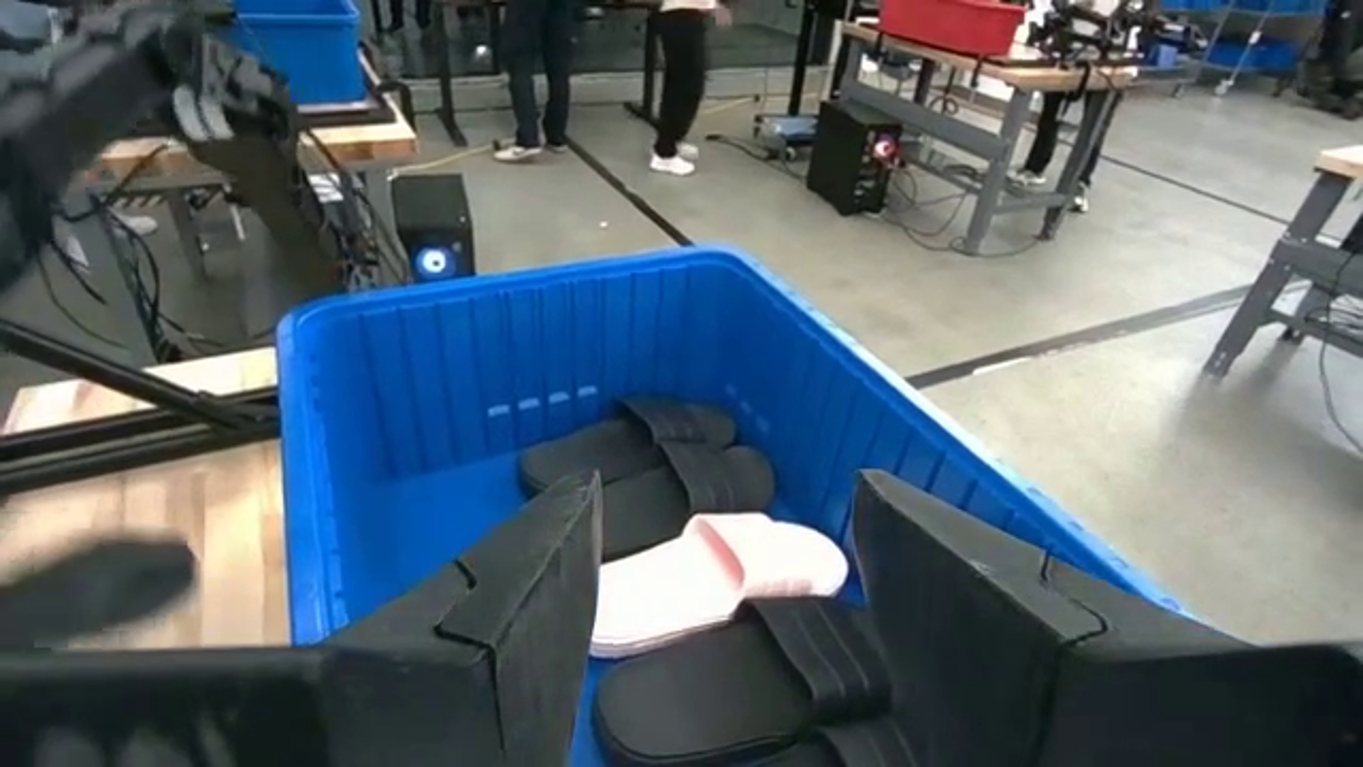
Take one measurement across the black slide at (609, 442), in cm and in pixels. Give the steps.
Real size ~ 22.7 cm
Endpoints: (519, 470), (719, 409)
Apparent size = sqrt((719 - 519)**2 + (470 - 409)**2) = 209 px
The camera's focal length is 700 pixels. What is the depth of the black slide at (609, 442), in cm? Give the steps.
Distance = focal length * real size / apparent size = 700 * 22.7 / 209 = 76.0 cm
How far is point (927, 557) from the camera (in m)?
0.084
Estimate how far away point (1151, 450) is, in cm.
222.0
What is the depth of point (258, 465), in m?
0.710
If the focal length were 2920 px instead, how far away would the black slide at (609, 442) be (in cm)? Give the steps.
Distance = focal length * real size / apparent size = 2920 * 22.7 / 209 = 317.1 cm
